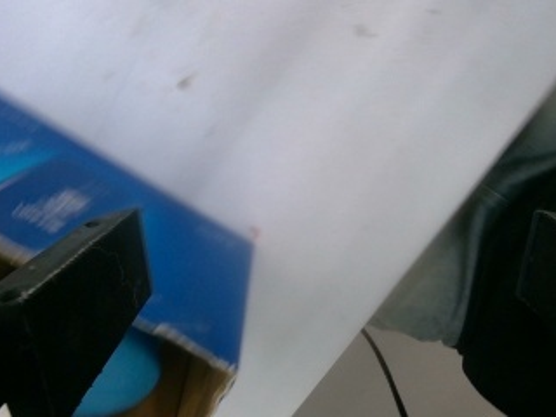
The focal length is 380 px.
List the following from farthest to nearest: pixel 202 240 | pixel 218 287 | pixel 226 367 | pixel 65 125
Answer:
pixel 65 125 > pixel 202 240 > pixel 218 287 > pixel 226 367

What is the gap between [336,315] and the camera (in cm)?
36.5

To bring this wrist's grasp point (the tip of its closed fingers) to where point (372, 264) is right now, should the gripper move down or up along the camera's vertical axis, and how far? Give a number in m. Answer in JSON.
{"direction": "down", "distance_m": 0.045}

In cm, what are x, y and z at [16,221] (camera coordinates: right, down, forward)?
(-12.4, 0.6, 18.4)

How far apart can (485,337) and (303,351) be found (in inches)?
8.83

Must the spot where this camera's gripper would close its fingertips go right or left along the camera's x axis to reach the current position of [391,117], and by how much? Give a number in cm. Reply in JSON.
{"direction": "right", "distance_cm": 8.0}

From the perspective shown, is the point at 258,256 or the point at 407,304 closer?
the point at 258,256

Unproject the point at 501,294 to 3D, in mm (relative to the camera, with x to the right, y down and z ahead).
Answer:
(252, 97, 412)

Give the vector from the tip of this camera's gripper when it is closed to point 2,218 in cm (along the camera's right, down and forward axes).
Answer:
(-14.4, -0.3, 6.8)

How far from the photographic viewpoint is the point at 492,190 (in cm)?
44.1

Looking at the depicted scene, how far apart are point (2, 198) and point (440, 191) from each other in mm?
314

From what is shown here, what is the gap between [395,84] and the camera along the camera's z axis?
30.2cm

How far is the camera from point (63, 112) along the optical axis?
30.5 cm

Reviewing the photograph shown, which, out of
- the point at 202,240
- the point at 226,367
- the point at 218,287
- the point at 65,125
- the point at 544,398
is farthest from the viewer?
the point at 544,398

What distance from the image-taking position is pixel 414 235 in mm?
342

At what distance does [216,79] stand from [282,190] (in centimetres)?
10.4

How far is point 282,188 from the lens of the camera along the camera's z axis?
32.6 cm

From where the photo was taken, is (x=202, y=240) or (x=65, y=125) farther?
(x=65, y=125)

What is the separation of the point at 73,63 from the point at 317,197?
0.716 feet

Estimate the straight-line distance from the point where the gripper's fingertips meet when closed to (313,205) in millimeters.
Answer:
219

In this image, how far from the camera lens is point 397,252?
34.7 centimetres

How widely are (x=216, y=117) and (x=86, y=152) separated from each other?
4.13 inches

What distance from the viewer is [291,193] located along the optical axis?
0.328 metres

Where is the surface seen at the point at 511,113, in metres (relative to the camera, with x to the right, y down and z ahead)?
(0.199, -0.081, 0.310)

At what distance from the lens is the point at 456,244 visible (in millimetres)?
456

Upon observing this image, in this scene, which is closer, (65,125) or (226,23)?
(226,23)

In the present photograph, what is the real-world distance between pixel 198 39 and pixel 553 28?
0.922 ft
